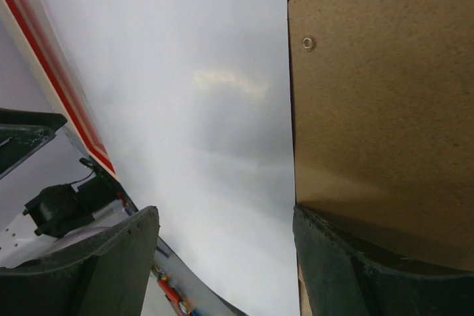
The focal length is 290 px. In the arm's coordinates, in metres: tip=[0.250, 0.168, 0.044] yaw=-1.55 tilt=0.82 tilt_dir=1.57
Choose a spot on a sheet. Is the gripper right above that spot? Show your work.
Sheet: at (179, 62)
Going straight down, the gripper lands at: (262, 183)
Gap right in the picture ≈ -0.069 m
Gap up in the picture ≈ 0.047 m
Picture right, in the arm's axes = (cos(yaw), sin(yaw)) = (cos(-1.55), sin(-1.55)) = (0.021, -1.000)
Picture up, in the arm's axes = (-sin(yaw), cos(yaw)) = (1.000, 0.021)
Move = gap right * picture right + gap up * picture up = -0.069 * (0.021, -1.000) + 0.047 * (1.000, 0.021) = (0.046, 0.070) m
Goal = tip + move = (0.250, 0.168) + (0.046, 0.070) = (0.296, 0.238) m
Length of the move = sqrt(0.046^2 + 0.070^2) = 0.084 m
Lined up (within 0.02 m)? 0.084 >= 0.02, so no
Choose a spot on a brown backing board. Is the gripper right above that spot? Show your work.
Brown backing board: at (398, 76)
Going straight down, the gripper lands at: (262, 183)
Gap right in the picture ≈ 0.042 m
Gap up in the picture ≈ 0.083 m
Picture right, in the arm's axes = (cos(yaw), sin(yaw)) = (cos(-1.55), sin(-1.55)) = (0.021, -1.000)
Picture up, in the arm's axes = (-sin(yaw), cos(yaw)) = (1.000, 0.021)
Move = gap right * picture right + gap up * picture up = 0.042 * (0.021, -1.000) + 0.083 * (1.000, 0.021) = (0.084, -0.040) m
Goal = tip + move = (0.250, 0.168) + (0.084, -0.040) = (0.334, 0.128) m
Length of the move = sqrt(0.084^2 + (-0.040)^2) = 0.093 m
Lined up (within 0.02 m)? 0.093 >= 0.02, so no
